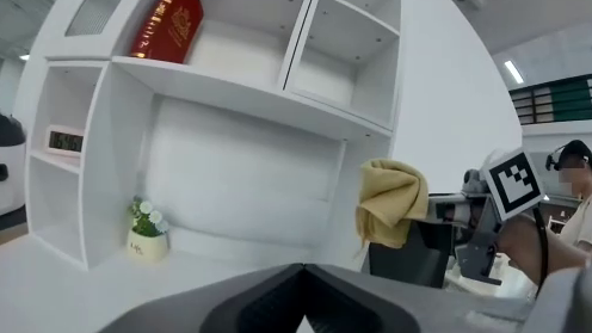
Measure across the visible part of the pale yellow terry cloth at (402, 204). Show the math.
True size ≈ 8.5 cm
Edge pixels: (359, 199), (426, 208)
Apparent size = sqrt((426 - 359)^2 + (208 - 199)^2) = 68 px
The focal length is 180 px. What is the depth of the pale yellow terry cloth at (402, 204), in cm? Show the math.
Distance = focal length * true size / apparent size = 180 * 8.5 / 68 = 22.5 cm
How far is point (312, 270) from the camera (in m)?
0.10
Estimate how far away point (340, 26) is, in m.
0.44
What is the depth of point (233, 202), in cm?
60.1
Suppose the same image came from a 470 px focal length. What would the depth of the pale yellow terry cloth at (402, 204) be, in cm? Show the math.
Distance = focal length * true size / apparent size = 470 * 8.5 / 68 = 58.8 cm
